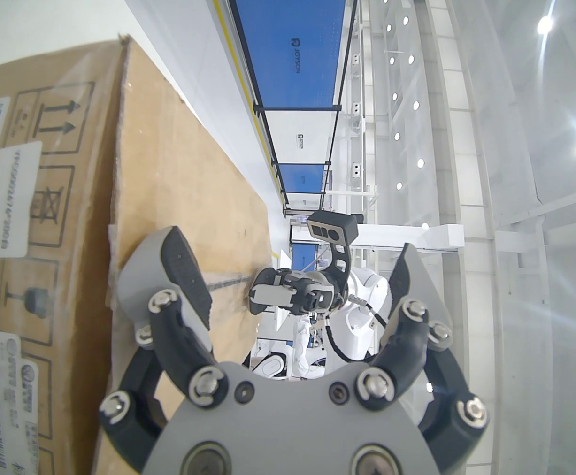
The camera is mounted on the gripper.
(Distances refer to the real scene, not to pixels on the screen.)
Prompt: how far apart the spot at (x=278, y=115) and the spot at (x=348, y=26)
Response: Roughly 123.1 cm

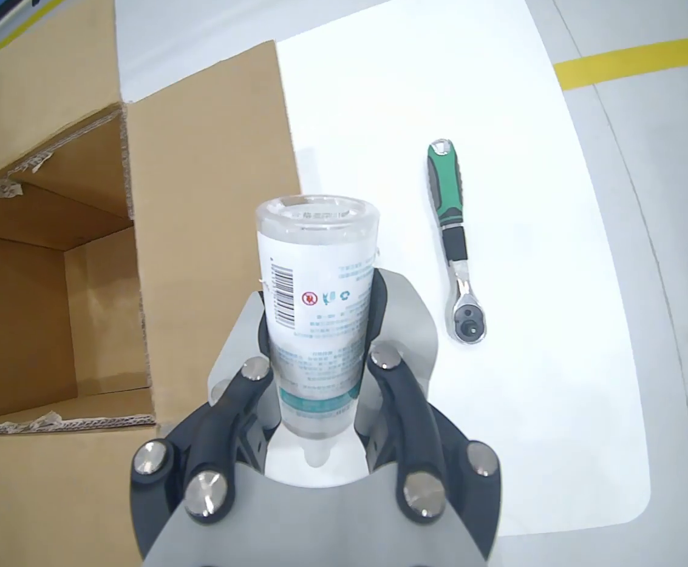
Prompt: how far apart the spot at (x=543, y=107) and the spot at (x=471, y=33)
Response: Roughly 11.7 cm

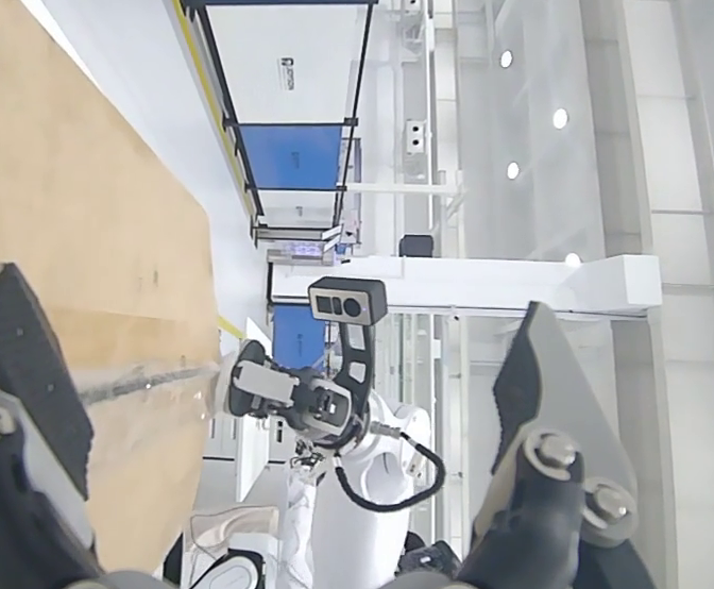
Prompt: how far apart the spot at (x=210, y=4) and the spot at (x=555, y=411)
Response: Roughly 327.2 cm

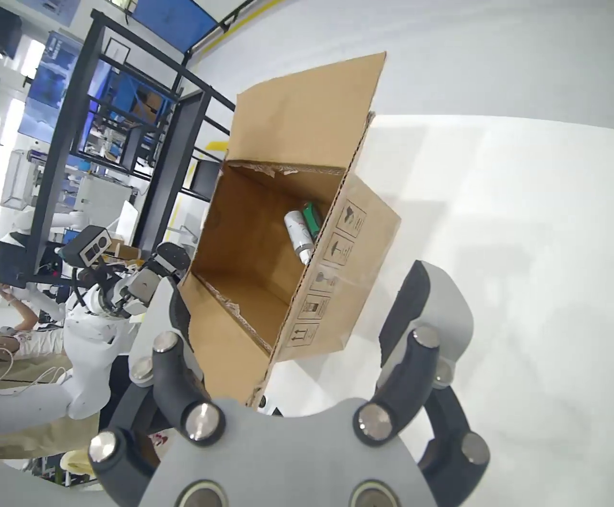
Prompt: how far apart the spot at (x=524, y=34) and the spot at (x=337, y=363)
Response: Roughly 138.1 cm

